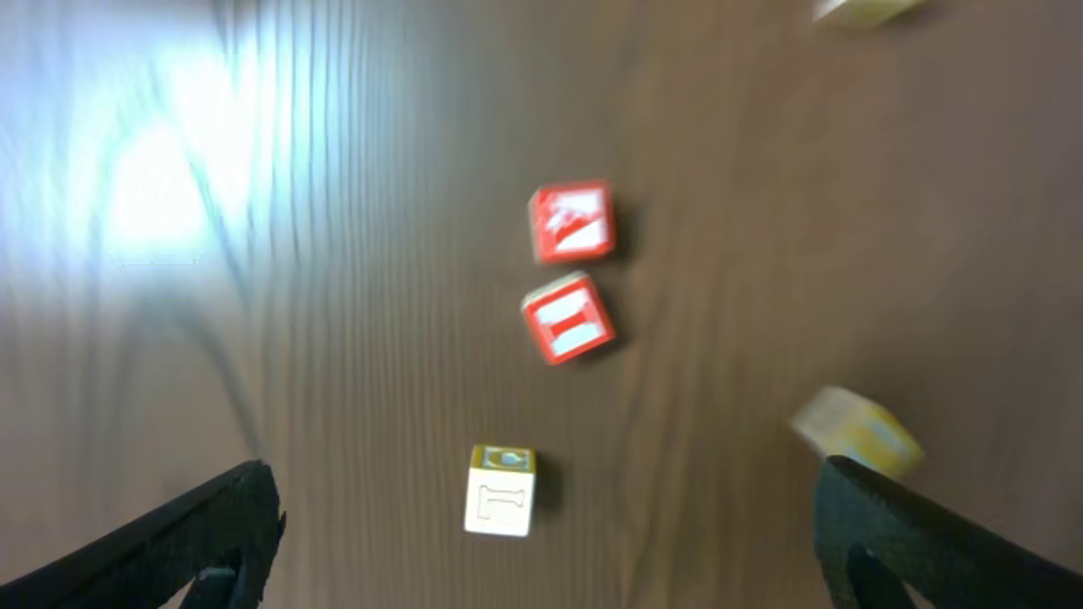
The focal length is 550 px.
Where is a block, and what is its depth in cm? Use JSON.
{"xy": [501, 466], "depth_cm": 25.2}
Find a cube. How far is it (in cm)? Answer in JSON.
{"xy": [572, 230], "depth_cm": 23.3}
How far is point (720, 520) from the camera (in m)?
0.28
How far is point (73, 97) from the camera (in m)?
0.25
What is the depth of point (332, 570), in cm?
28.0
